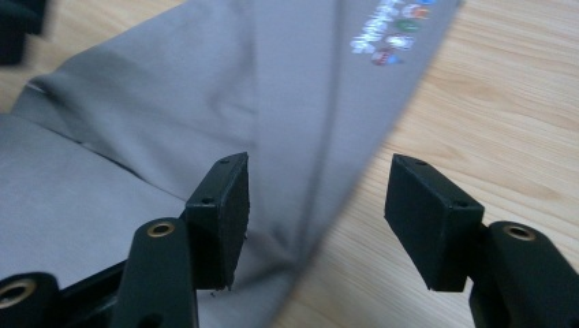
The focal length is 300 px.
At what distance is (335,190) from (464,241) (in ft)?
0.278

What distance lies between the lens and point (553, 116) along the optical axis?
181mm

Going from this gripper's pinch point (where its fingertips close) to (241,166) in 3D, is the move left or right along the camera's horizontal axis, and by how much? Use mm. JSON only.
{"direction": "left", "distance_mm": 24}

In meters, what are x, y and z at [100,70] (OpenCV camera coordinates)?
(-0.127, -0.063, 0.198)

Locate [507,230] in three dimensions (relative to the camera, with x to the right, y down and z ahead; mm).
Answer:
(50, 15, 67)

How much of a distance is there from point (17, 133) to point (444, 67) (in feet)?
0.899

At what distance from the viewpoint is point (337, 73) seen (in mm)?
203

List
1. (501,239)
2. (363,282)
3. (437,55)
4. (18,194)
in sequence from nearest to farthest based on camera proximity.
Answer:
(501,239) → (363,282) → (18,194) → (437,55)

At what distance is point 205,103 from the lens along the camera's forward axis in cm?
18.3

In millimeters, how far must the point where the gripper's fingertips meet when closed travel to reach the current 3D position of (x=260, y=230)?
42

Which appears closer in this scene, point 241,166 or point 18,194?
point 241,166

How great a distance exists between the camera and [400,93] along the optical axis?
0.192 meters

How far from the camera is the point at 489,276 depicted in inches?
2.54

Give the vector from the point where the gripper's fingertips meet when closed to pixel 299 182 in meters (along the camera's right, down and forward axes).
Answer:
(-0.003, 0.003, 0.042)

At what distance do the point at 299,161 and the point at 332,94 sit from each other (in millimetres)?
56

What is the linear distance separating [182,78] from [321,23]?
11.5 centimetres

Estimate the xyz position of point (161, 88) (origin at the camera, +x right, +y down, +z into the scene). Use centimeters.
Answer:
(-8.1, -4.8, 18.9)

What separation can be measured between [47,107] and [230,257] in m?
0.182

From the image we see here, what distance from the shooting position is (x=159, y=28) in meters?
0.223

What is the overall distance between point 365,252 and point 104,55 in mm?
211

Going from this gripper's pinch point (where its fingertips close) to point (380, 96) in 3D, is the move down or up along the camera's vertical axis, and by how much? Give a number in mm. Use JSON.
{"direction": "up", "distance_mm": 50}

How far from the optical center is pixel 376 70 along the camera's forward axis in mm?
205

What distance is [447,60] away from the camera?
0.693 ft

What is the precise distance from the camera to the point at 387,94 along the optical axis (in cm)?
19.2

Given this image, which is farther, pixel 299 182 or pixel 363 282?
pixel 299 182

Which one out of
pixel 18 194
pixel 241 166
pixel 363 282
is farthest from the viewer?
pixel 18 194

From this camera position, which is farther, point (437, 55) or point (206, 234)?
point (437, 55)
